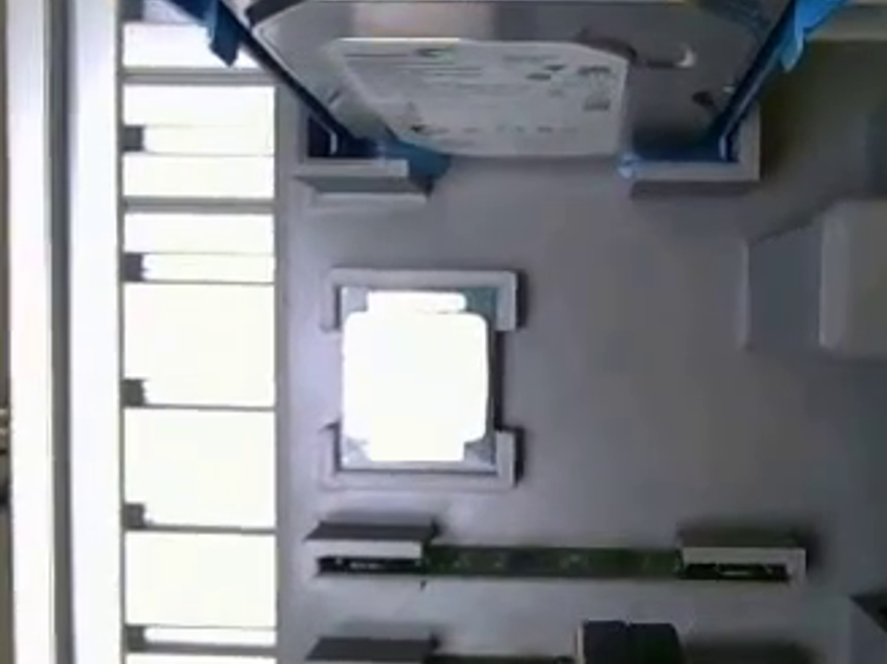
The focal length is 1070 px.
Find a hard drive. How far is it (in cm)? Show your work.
Pixel: (500, 20)
Edge pixels: (188, 11), (814, 26)
Size in the image = √((814 − 188)² + (26 − 11)²) = 626 px
Actual size ≈ 11.2 cm
Distance from the camera = focal length × actual size / size in the image = 1070 × 11.2 / 626 = 19.1 cm
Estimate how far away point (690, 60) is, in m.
0.21
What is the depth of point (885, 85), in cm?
32.0
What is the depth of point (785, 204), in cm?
32.1
